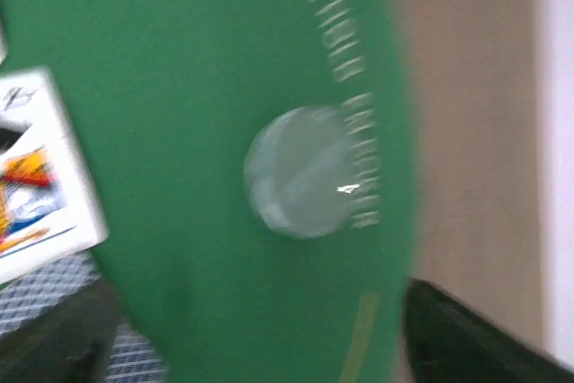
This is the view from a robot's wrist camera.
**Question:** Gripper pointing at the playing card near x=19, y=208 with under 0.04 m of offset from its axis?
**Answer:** Nope

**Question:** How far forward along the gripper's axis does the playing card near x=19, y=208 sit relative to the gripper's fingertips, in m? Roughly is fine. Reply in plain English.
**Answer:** For the fingertips to be even with the playing card near x=19, y=208, the arm must advance 0.03 m.

